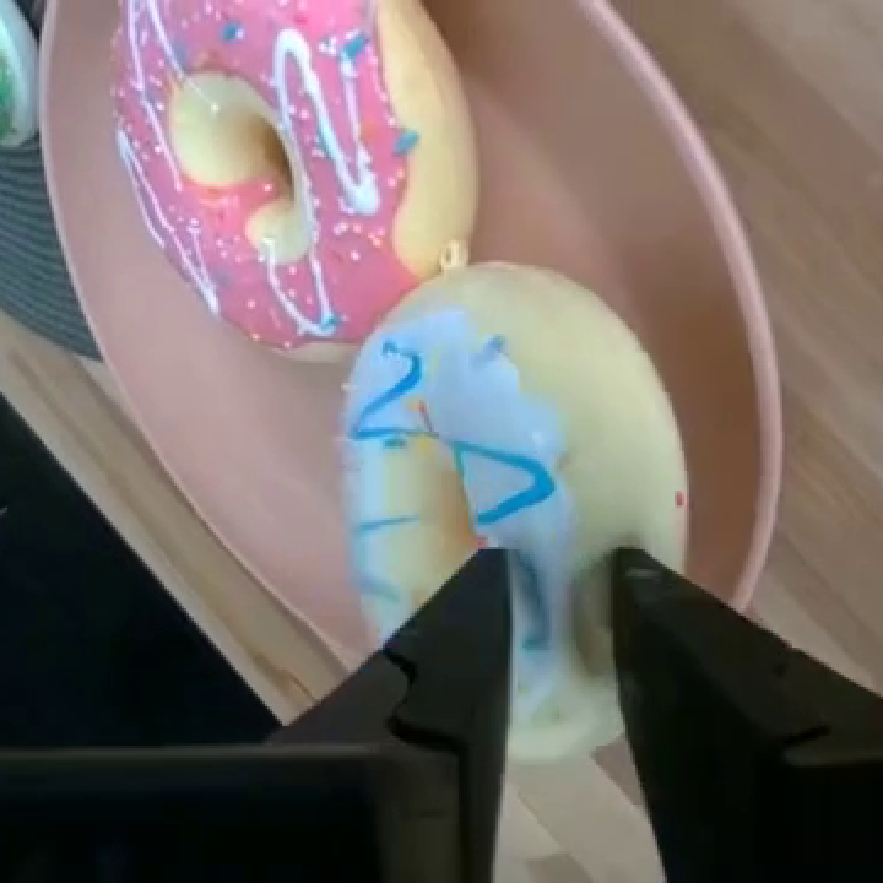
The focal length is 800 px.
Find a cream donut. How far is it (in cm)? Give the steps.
Location: (508, 418)
Opposite edges: (515, 266), (515, 756)
Size in the image = 756 - 266 = 490 px
Physical size: about 6.9 cm
Depth = focal length * physical size / size in the image = 800 * 6.9 / 490 = 11.3 cm
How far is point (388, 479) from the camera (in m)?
0.125
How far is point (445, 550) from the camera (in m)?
0.122
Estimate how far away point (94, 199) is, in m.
0.203
